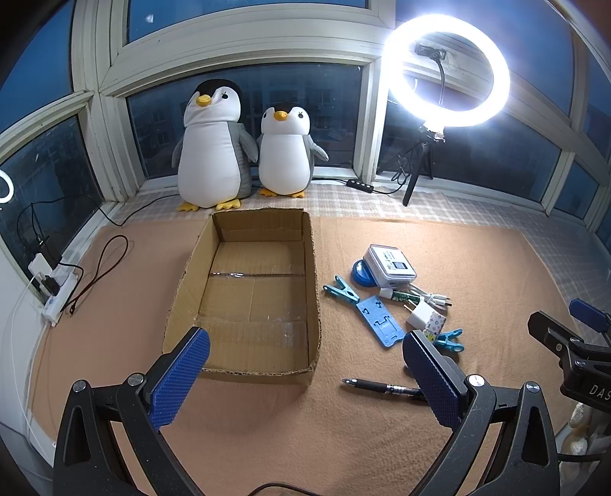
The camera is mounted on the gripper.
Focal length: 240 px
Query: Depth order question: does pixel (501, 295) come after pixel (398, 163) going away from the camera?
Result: No.
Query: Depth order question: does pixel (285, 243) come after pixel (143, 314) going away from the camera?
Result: Yes.
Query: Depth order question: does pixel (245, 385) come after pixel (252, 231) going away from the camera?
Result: No.
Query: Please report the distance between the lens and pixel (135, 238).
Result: Roughly 42.6 centimetres from the viewpoint.
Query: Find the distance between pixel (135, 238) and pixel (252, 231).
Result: 29.3 centimetres
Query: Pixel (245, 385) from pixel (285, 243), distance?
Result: Straight line: 24.4 centimetres.
